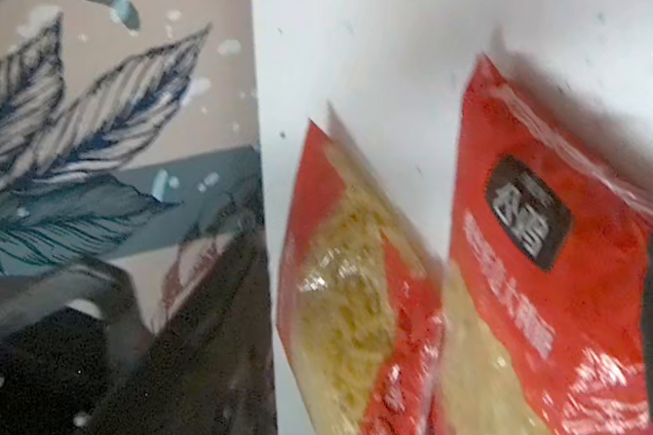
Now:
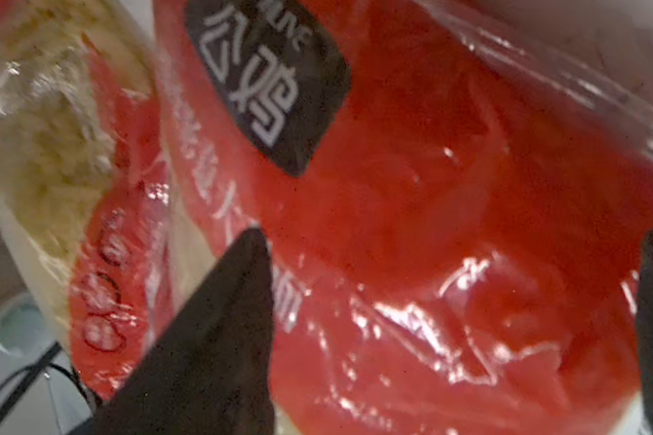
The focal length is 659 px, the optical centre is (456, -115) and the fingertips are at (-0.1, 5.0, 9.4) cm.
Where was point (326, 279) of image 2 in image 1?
[563, 325]
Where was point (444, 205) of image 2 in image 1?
[620, 282]
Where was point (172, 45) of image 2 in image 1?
[475, 209]
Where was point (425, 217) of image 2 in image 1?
[610, 289]
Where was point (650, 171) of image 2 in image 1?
out of view
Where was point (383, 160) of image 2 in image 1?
[590, 259]
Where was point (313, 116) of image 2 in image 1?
[555, 239]
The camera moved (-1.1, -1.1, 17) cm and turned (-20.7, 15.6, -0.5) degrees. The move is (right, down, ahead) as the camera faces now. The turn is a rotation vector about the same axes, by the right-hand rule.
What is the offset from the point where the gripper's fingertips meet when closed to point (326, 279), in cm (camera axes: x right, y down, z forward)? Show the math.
In image 1: (563, 325)
Lens distortion: small, but non-square pixels can throw off triangulation
Estimated depth ≈ 12.1 cm
Right of the camera ≈ -2.4 cm
Down from the camera ≈ 6.8 cm
From the fingertips = (right, down, depth) - fingertips = (-2.4, 6.8, 12.1) - (-0.1, 5.0, 9.4) = (-2.3, 1.8, 2.7) cm
Between the fingers? no
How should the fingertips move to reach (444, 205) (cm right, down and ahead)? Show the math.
In image 1: (620, 282)
Lens distortion: small, but non-square pixels can throw off triangulation
Estimated depth ≈ 11.5 cm
Right of the camera ≈ -0.2 cm
Down from the camera ≈ 5.2 cm
From the fingertips = (right, down, depth) - fingertips = (-0.2, 5.2, 11.5) - (-0.1, 5.0, 9.4) = (-0.1, 0.2, 2.1) cm
Between the fingers? no
